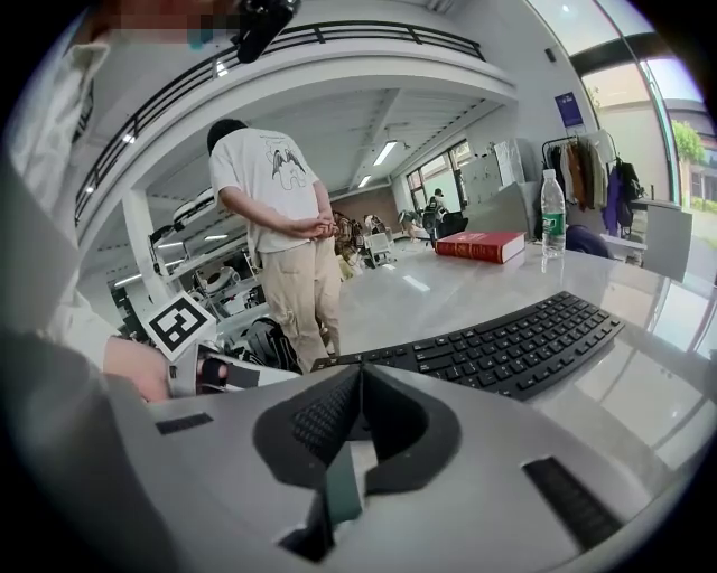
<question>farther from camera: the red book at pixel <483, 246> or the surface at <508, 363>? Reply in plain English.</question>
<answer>Between the red book at pixel <483, 246> and the surface at <508, 363>, the object deeper in the scene is the red book at pixel <483, 246>.</answer>
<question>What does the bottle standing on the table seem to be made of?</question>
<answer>It seems to be made of clear plastic.</answer>
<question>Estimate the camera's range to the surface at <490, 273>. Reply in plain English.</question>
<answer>Looking through the camera, the surface at <490, 273> is about 352 millimetres away.</answer>
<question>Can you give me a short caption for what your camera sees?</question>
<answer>A gripper reaches over a glossy table with a keyboard, a red book and a bottle, while a person stands nearby with their back turned.</answer>
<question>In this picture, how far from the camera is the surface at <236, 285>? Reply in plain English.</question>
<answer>The z-distance from the camera to the surface at <236, 285> is 1603 millimetres.</answer>
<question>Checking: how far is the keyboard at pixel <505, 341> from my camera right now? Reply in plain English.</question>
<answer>The camera sees the keyboard at pixel <505, 341> at a depth of 161 millimetres.</answer>
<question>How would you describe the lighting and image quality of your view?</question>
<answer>The scene is brightly lit by windows and ceiling lights, with strong fisheye distortion and dark corners.</answer>
